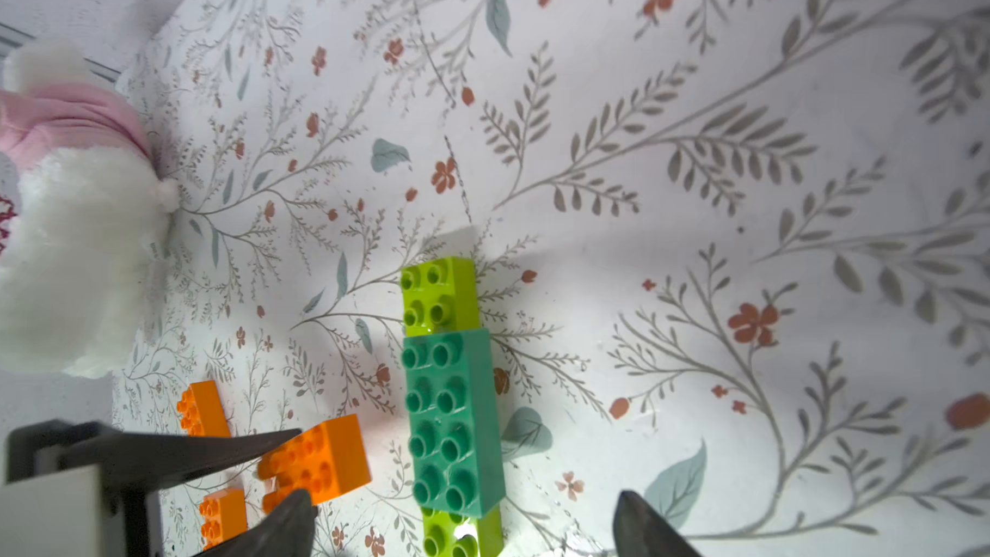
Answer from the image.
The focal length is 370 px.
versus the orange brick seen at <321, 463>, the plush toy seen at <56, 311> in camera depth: farther
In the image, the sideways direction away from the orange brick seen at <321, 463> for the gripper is right.
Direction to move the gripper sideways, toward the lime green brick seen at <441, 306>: left.
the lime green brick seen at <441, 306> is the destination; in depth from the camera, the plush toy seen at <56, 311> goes closer
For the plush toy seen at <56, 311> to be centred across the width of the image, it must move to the right.
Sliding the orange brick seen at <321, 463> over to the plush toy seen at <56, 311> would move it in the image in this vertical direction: up.
